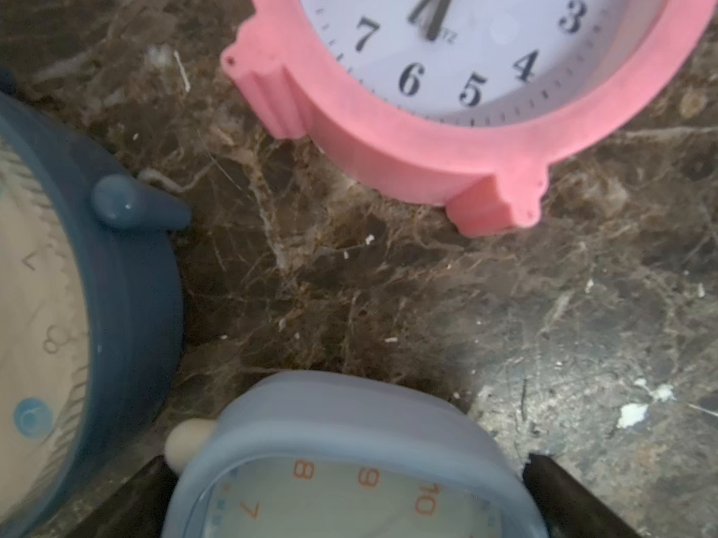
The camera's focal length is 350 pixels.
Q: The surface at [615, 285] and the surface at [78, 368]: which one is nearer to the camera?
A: surface at [78, 368]
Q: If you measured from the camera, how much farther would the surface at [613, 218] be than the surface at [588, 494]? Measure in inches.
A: 1.5
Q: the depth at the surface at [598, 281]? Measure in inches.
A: 4.6
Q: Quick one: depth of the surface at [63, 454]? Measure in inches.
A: 3.4
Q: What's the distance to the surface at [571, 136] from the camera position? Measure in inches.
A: 3.0
